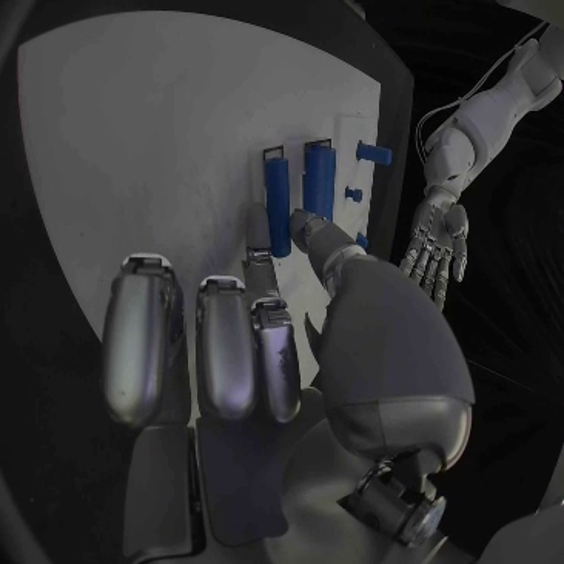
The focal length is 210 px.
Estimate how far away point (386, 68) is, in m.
0.278
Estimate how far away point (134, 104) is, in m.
0.063
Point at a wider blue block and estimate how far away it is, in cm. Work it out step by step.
Pixel: (318, 179)
Edges: (304, 179), (335, 181)
Apparent span = √((335 − 304)² + (181 − 179)²) = 31 px
Actual span ≈ 2.4 cm
Distance from the camera = focal length × actual span / apparent span = 210 × 2.4 / 31 = 16.3 cm
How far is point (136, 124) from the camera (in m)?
0.066
